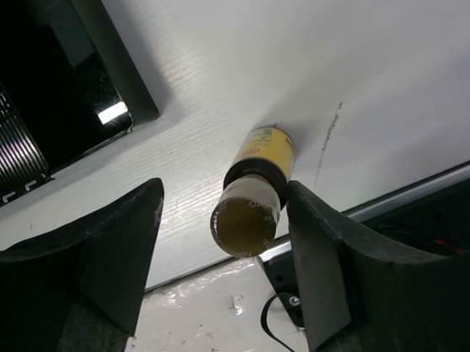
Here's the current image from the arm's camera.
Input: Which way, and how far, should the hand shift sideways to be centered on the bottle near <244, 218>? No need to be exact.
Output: right 1 cm
